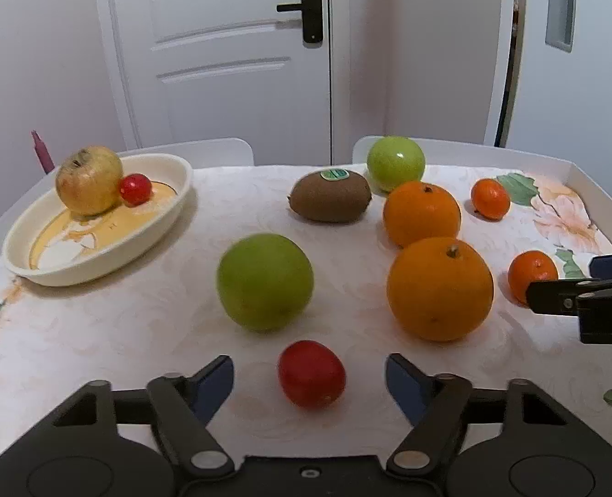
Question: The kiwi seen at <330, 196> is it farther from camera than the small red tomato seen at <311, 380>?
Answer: yes

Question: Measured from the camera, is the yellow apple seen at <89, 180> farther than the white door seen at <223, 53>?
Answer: no

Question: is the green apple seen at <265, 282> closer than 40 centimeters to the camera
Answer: yes

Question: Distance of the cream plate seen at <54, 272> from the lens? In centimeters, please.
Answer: 19 centimeters

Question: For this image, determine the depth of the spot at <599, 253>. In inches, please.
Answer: 9 inches

